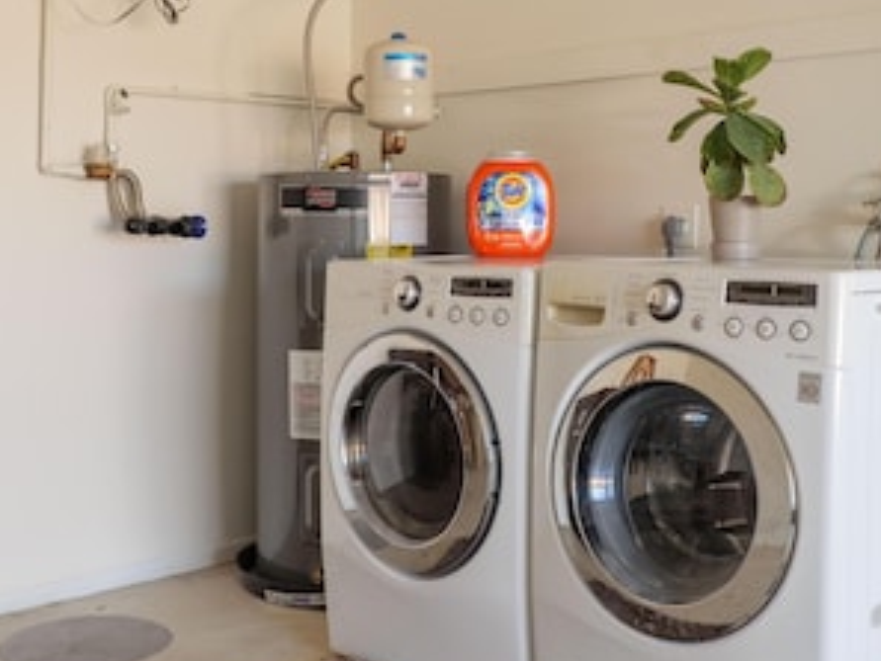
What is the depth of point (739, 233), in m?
2.566
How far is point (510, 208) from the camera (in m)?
2.783
